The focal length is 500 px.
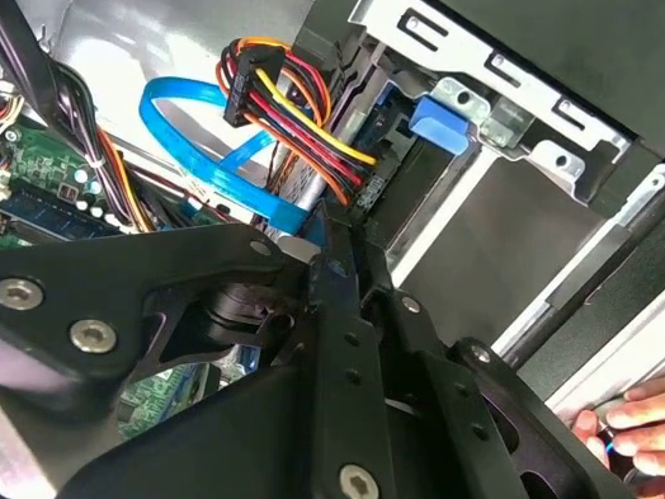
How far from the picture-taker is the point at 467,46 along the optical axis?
12.6 centimetres

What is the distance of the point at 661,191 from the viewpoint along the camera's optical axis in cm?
14.6

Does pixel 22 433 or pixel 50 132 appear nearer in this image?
pixel 22 433

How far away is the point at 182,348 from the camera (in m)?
0.10

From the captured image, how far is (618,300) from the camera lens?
0.513ft

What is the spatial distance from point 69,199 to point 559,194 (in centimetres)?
26.4

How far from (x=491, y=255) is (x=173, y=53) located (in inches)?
8.07

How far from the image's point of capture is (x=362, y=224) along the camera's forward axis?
0.16 m

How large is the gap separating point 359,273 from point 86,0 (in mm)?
236

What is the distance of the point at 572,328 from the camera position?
0.16 m

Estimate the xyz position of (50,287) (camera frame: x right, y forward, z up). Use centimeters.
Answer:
(-4.2, 7.3, -0.6)

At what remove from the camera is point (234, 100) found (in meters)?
0.15

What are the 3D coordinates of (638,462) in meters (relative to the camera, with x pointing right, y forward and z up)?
(0.231, 0.381, -0.161)

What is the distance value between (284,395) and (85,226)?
0.26 meters

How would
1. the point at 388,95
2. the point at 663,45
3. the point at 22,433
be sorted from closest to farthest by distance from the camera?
1. the point at 22,433
2. the point at 663,45
3. the point at 388,95

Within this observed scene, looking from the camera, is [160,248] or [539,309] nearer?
[160,248]

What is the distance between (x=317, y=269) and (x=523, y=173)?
160 millimetres

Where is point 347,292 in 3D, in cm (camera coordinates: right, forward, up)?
(0.3, 11.5, -1.0)

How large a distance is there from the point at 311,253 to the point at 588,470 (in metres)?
0.08

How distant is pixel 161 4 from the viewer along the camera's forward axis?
0.888 feet

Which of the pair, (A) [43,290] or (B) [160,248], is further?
(B) [160,248]

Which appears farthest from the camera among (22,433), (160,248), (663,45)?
(663,45)

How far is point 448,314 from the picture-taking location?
0.25 m
